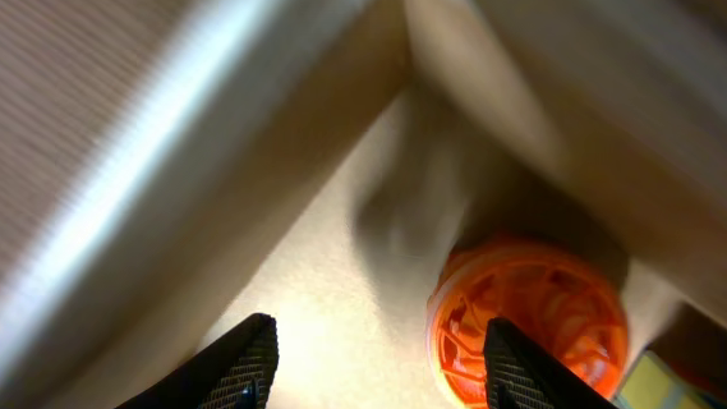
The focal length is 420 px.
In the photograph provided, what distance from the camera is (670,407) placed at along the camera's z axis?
0.11 metres

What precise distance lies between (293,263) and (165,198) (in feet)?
0.16

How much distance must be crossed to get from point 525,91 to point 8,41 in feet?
0.54

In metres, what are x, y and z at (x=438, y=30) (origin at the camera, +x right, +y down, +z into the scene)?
(0.022, -0.050, 0.117)

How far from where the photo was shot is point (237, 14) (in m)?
0.12

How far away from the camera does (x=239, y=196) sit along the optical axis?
13.6cm

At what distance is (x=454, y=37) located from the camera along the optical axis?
11.7cm

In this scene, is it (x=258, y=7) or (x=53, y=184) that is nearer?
(x=258, y=7)

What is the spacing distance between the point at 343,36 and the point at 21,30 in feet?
0.35

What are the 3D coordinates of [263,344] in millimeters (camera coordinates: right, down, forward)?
(-23, 32, 96)

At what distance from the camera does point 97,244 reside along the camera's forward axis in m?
0.15

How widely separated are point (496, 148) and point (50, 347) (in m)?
0.17

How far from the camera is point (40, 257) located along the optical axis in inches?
5.95

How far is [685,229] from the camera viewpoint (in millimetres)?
113

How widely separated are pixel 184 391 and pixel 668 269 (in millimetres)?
129

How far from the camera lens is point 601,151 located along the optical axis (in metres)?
0.11

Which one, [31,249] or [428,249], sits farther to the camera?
[31,249]

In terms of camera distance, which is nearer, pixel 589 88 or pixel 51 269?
pixel 589 88

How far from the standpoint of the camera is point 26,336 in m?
0.16

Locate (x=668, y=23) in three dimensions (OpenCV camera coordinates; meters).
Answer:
(0.084, -0.050, 0.109)

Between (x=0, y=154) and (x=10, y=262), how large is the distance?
0.04m
